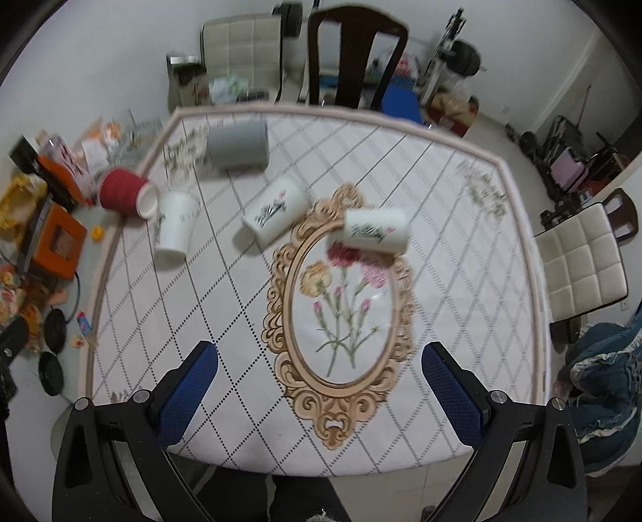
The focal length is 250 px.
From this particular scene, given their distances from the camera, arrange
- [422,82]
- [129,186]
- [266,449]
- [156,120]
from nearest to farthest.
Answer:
1. [266,449]
2. [129,186]
3. [156,120]
4. [422,82]

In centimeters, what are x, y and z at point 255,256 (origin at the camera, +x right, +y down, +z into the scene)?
(-9.3, -2.4, 35.7)

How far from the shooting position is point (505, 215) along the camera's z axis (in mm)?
444

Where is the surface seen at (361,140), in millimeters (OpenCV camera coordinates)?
(89, -277, 461)

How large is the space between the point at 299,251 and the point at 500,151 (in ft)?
8.317

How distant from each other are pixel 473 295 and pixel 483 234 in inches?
5.52

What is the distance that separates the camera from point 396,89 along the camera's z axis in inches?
53.69

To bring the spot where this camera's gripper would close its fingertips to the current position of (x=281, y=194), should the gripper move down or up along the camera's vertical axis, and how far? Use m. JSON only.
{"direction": "up", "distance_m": 0.142}

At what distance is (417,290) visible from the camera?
0.362m

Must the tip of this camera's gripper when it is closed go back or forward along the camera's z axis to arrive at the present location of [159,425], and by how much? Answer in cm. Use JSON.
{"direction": "back", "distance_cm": 7.3}

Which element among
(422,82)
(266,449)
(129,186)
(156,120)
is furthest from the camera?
(422,82)

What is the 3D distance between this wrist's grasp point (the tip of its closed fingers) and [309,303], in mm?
213

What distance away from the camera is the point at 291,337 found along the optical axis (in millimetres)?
324

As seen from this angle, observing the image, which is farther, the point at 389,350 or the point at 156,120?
the point at 156,120

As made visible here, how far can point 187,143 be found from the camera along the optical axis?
427mm

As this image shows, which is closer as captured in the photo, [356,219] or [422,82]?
[356,219]

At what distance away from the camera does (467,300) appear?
1.194 ft

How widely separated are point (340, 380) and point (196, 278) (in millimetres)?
253

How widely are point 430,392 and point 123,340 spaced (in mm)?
482

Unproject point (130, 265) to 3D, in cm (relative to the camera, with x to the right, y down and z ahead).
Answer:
(-32.1, -1.3, 33.2)

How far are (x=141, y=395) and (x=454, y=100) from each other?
2.250 m

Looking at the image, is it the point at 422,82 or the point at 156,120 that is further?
the point at 422,82

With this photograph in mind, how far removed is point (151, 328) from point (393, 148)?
562 millimetres

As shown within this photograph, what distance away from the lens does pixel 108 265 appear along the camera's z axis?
32.8 centimetres

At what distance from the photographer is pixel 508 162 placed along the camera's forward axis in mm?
1680

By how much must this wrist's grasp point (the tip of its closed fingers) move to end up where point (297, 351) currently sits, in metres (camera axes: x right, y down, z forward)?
(-0.029, 0.067, 0.190)

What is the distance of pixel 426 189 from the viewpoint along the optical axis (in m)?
0.433
